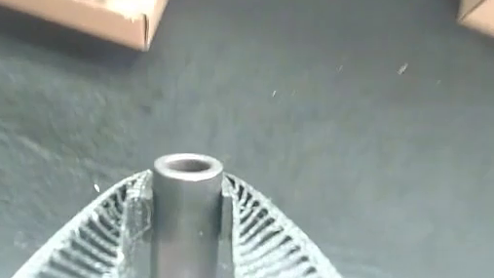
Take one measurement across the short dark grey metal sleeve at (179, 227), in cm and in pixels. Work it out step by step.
Physical size: about 1.8 cm
Edge pixels: (152, 227), (220, 228)
Size in the image = sqrt((220 - 152)^2 + (228 - 227)^2) = 68 px
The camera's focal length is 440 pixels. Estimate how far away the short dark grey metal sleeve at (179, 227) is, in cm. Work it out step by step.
Distance from the camera = focal length * physical size / size in the image = 440 * 1.8 / 68 = 11.6 cm
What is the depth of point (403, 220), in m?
0.247
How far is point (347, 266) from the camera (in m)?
0.234
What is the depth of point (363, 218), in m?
0.244
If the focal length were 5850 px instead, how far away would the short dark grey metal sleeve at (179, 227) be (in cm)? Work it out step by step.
Distance from the camera = focal length * physical size / size in the image = 5850 * 1.8 / 68 = 154.9 cm
